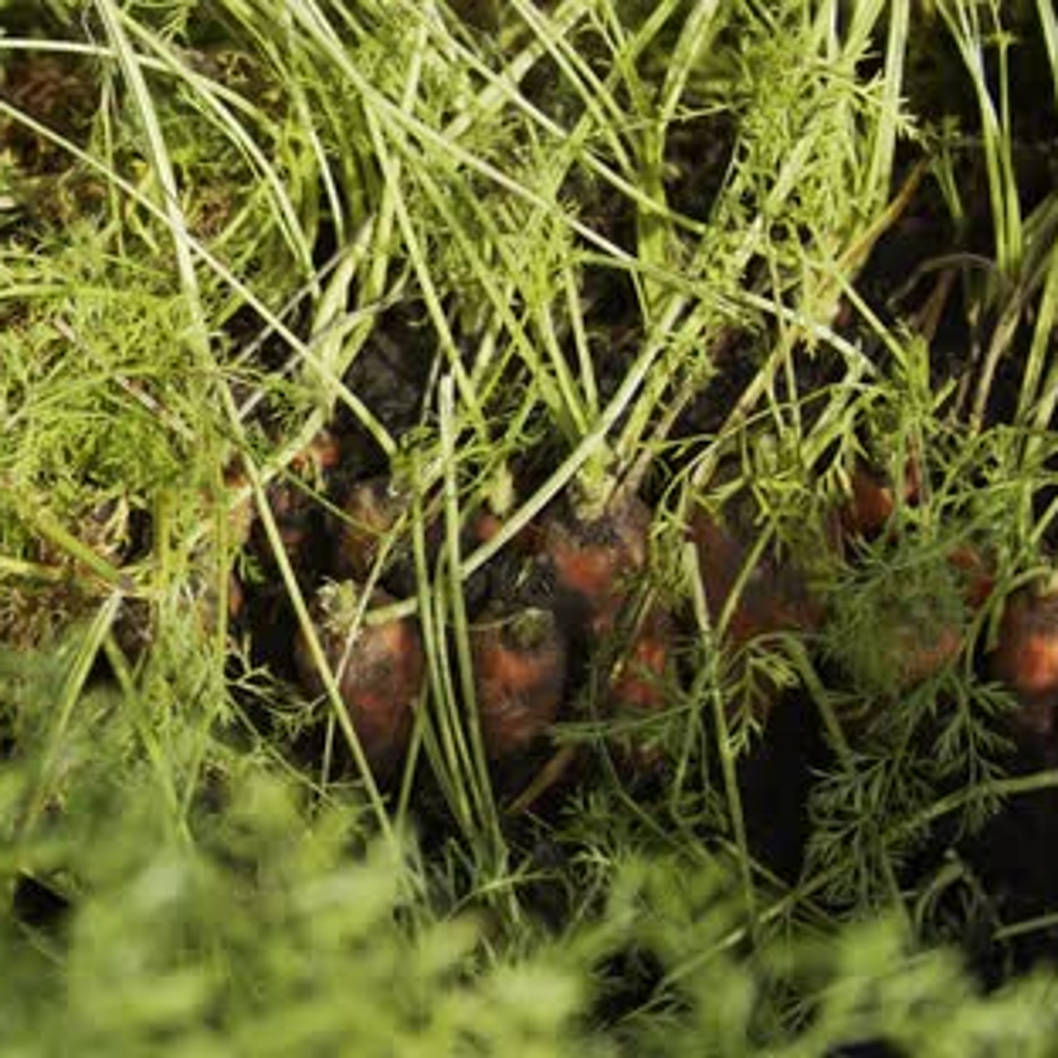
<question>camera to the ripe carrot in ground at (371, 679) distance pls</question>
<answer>~107.8 centimeters.</answer>
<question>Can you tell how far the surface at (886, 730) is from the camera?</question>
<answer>~107.5 centimeters.</answer>
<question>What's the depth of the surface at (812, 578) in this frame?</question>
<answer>~109.1 centimeters.</answer>
